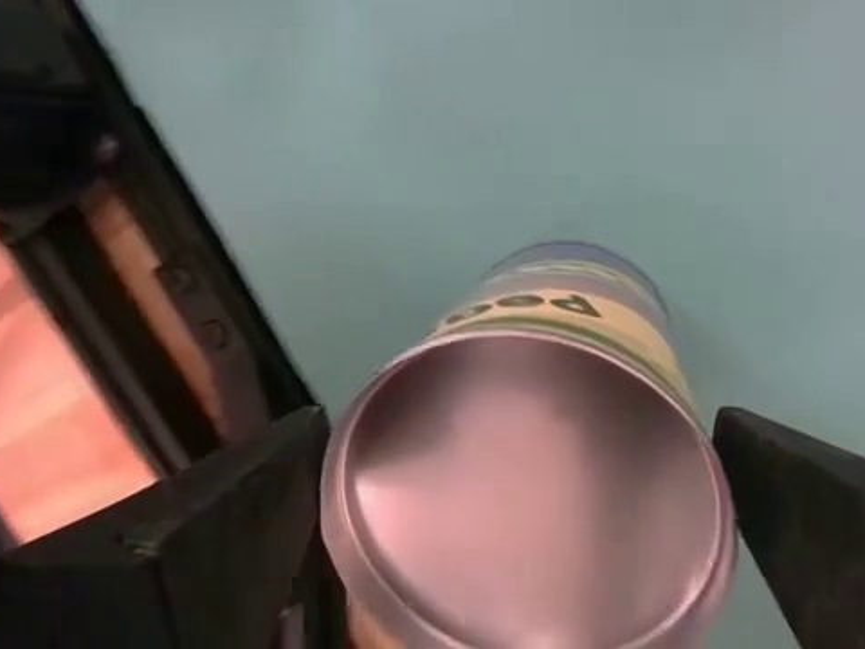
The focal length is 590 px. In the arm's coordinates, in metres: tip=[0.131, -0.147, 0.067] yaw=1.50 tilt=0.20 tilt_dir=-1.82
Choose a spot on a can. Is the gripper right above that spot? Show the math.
Can: at (530, 478)
Going straight down, the gripper lands at: (524, 431)
Gap right in the image: about 0.003 m
Gap up in the image: about 0.002 m
Image right, in the arm's axes = (cos(yaw), sin(yaw)) = (cos(1.50), sin(1.50)) = (0.071, 0.997)
Image up, in the arm's axes = (-sin(yaw), cos(yaw)) = (-0.997, 0.071)
Move = gap right * image right + gap up * image up = 0.003 * (0.071, 0.997) + 0.002 * (-0.997, 0.071) = (-0.002, 0.003) m
New position = tip + move = (0.131, -0.147) + (-0.002, 0.003) = (0.129, -0.144) m
Length of the move = sqrt((-0.002)^2 + 0.003^2) = 0.004 m
Lined up (within 0.02 m)? 0.004 < 0.02, so yes
